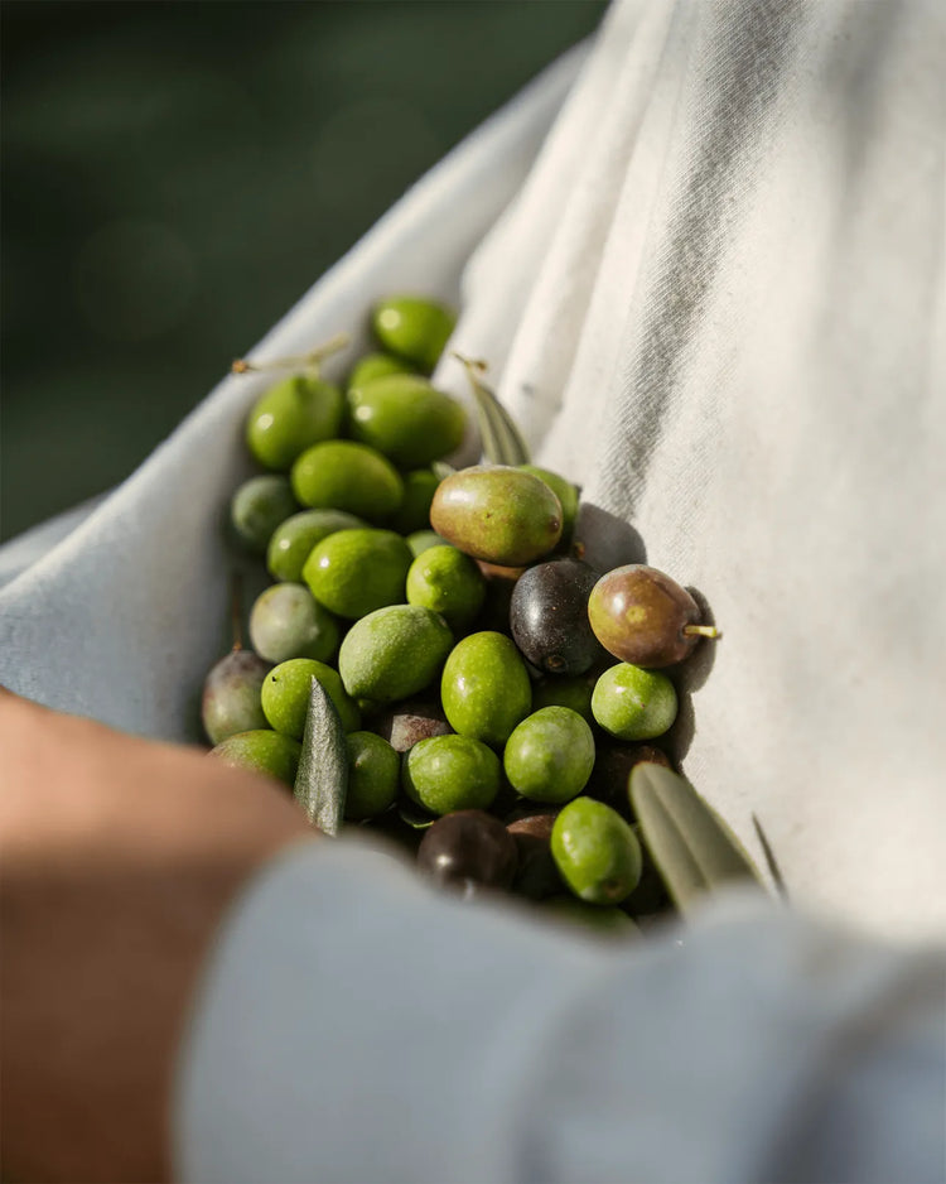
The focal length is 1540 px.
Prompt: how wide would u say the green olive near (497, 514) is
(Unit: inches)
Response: 0.7

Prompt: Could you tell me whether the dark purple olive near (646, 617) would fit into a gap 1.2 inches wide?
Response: yes

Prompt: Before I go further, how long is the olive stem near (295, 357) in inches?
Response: 1.0

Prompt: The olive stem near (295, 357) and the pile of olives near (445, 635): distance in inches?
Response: 3.3

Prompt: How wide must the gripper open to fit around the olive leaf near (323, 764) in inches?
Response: 0.3

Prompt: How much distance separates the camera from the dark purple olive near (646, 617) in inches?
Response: 9.6

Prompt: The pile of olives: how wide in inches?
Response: 3.0

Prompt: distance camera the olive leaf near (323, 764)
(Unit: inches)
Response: 9.8

